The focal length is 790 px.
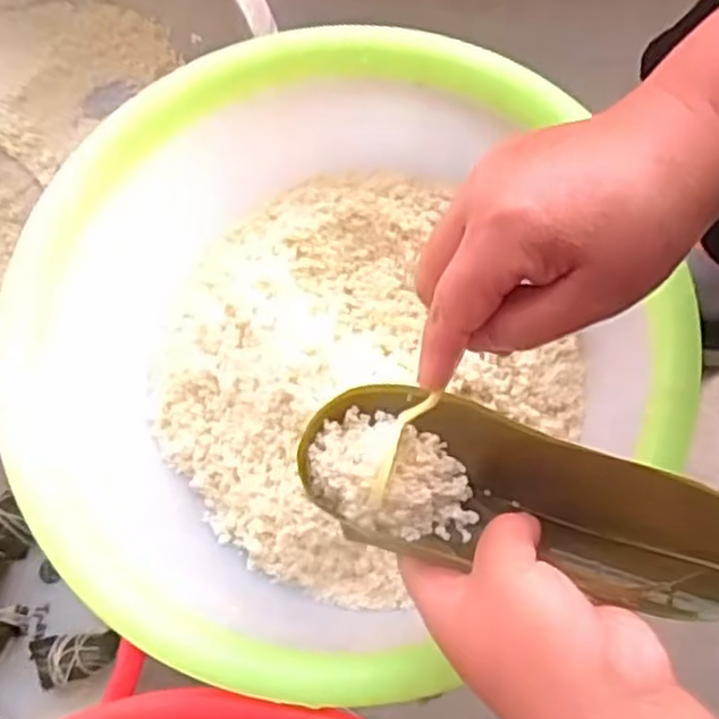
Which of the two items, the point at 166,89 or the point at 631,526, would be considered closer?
the point at 631,526

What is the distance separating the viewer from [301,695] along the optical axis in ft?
1.227

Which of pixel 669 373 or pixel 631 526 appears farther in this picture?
pixel 669 373

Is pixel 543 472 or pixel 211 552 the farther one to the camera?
pixel 211 552

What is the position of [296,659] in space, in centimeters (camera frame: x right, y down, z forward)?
(-3.1, 14.9, 38.3)

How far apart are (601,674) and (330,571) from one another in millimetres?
236

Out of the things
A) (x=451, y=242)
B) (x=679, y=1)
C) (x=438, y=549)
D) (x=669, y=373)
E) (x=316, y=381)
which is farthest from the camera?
(x=679, y=1)

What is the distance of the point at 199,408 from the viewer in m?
0.502

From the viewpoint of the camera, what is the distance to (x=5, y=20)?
845 mm

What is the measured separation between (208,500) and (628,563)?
28.6cm

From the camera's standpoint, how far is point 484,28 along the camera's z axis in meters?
0.894

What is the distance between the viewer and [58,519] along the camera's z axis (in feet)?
1.344

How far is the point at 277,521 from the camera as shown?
478 millimetres

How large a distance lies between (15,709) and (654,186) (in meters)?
0.702

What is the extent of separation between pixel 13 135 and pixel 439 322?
67.2 centimetres

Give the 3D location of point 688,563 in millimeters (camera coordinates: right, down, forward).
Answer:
(133, 83, 305)

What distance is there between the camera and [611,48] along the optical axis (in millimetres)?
822

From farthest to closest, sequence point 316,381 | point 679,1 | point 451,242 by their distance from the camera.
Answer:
point 679,1 → point 316,381 → point 451,242

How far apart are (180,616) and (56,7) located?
68.6 cm

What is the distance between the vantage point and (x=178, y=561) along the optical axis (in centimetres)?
44.9

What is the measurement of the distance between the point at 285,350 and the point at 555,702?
0.875 feet

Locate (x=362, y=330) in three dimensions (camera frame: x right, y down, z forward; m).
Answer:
(0.003, -0.017, 0.521)

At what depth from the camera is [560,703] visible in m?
0.256
